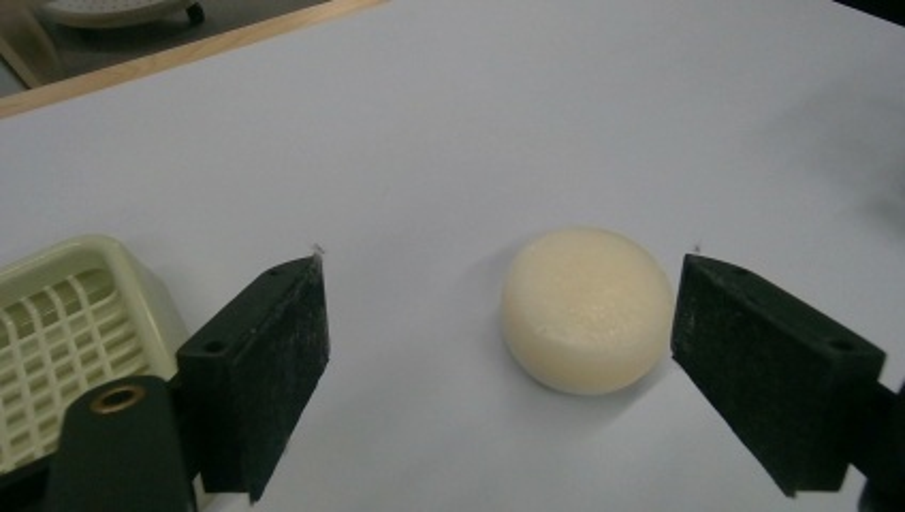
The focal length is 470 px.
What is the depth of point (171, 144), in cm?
27.8
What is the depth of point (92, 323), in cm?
18.7
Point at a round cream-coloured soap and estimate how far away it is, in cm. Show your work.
Position in the image: (588, 310)
Opposite edges: (579, 393), (594, 229)
Span in the image = √((594 - 579)² + (393 - 229)²) = 165 px
Real span ≈ 6.5 cm
Depth = focal length × real span / span in the image = 470 × 6.5 / 165 = 18.5 cm
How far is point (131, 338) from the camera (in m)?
0.19
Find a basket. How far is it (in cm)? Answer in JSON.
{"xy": [65, 342], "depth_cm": 18.2}
